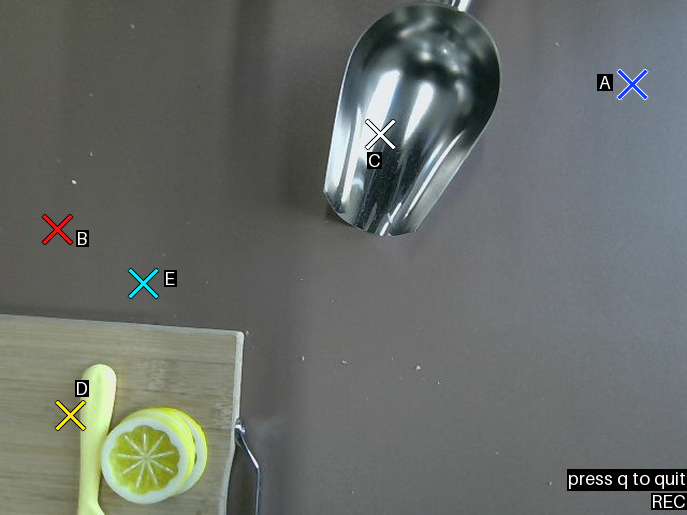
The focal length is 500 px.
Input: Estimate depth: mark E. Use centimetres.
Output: 35.3 cm
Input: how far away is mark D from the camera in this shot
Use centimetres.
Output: 33.7 cm
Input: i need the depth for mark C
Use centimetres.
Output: 32.8 cm
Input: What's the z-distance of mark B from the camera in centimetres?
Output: 35.5 cm
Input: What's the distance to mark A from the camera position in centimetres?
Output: 34.6 cm
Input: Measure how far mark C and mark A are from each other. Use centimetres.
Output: 18.3 cm
